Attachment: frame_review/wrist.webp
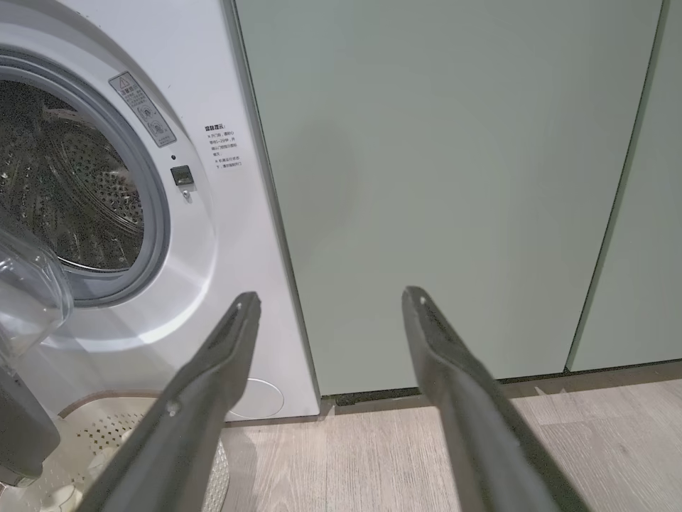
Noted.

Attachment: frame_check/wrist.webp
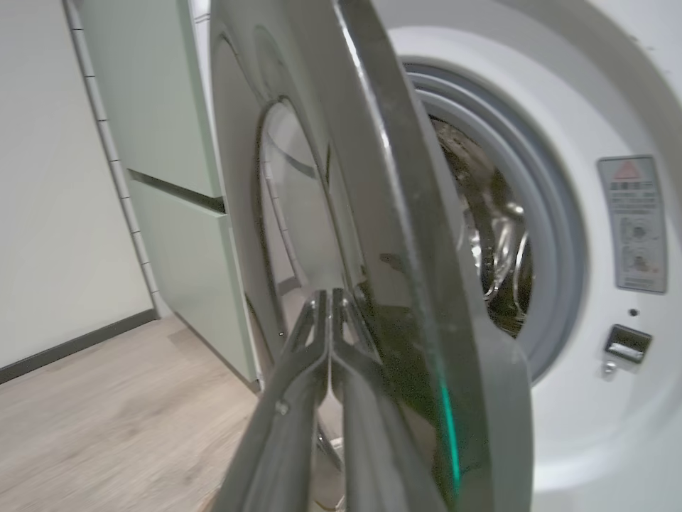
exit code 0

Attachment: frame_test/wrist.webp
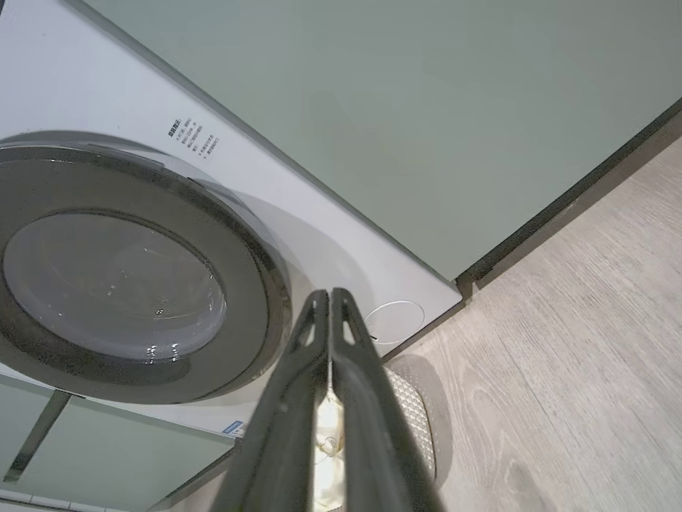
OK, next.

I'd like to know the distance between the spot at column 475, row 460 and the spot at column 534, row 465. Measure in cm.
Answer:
8.3cm
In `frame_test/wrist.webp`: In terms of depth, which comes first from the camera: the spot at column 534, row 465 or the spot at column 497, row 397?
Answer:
The spot at column 534, row 465
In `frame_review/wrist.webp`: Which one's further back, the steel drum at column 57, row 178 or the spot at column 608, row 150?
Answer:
The steel drum at column 57, row 178
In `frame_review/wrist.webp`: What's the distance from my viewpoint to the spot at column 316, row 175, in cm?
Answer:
40.4cm
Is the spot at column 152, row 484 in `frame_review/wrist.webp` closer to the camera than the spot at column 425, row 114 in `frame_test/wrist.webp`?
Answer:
Yes
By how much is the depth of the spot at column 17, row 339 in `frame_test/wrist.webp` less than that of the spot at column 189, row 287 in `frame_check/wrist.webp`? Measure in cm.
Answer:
27.9cm
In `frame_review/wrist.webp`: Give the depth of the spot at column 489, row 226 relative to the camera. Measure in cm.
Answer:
45.0cm
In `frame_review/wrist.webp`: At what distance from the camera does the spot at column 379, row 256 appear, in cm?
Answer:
46.4cm
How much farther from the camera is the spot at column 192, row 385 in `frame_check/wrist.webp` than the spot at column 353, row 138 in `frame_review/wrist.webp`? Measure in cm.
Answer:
50.4cm
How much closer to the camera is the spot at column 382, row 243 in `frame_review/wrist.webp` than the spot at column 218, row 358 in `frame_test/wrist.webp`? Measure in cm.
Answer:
12.0cm
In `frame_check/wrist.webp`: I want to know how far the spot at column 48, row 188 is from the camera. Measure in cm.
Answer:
89.8cm
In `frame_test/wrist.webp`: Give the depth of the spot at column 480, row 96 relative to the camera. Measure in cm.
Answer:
40.3cm
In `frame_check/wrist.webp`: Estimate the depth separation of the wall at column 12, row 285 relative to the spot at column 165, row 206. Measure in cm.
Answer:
18.1cm
